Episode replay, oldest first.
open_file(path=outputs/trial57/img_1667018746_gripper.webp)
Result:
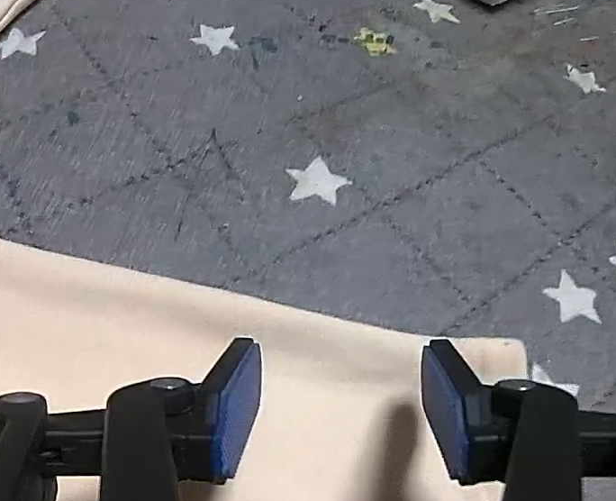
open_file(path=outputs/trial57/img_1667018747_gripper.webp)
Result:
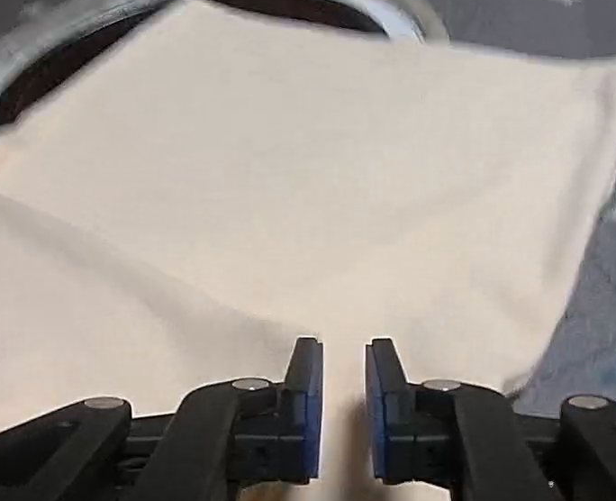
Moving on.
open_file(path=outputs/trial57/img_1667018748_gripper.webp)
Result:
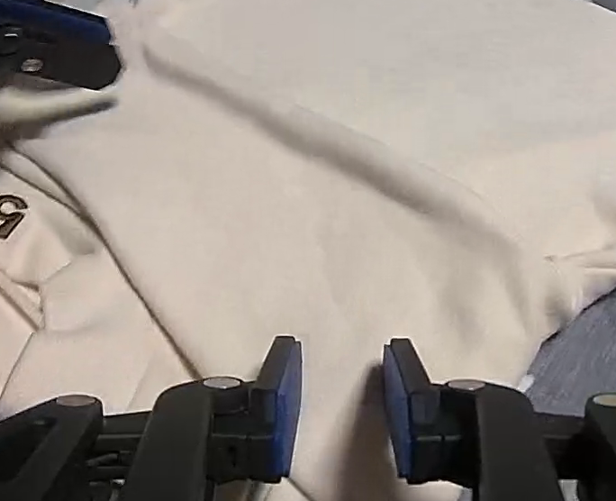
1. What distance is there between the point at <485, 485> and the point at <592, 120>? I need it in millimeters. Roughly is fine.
229 millimeters.
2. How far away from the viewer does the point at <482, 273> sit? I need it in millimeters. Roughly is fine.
191 millimeters.
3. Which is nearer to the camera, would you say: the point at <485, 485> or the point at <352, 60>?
The point at <485, 485>.
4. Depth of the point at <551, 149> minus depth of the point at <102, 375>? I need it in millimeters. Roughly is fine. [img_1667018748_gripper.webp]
77 millimeters.
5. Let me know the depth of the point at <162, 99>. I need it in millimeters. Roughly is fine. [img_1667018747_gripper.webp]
327 millimeters.
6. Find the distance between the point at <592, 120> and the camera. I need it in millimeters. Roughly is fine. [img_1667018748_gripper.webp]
259 millimeters.
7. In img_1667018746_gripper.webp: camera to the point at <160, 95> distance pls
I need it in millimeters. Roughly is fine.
256 millimeters.
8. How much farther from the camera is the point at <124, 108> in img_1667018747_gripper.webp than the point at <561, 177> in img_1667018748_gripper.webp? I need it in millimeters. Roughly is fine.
88 millimeters.
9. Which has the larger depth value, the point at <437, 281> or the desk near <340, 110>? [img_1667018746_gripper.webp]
The desk near <340, 110>.
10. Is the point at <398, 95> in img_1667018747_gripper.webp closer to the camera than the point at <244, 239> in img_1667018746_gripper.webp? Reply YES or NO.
NO.
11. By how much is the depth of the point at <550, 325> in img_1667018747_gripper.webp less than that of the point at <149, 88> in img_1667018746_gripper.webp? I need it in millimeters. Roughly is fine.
62 millimeters.
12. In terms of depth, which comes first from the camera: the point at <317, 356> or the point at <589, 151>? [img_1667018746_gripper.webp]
The point at <317, 356>.
